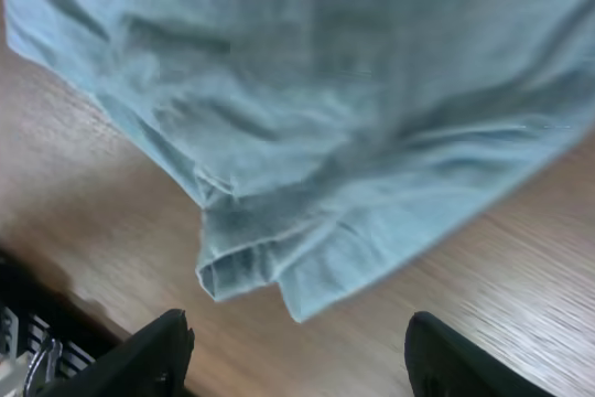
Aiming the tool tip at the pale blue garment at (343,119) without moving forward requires 1.7 centimetres to the right and 4.2 centimetres up.
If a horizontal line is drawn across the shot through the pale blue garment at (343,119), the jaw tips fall below it.
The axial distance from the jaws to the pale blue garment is 6.3 centimetres.
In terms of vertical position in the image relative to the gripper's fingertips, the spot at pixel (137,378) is further down.
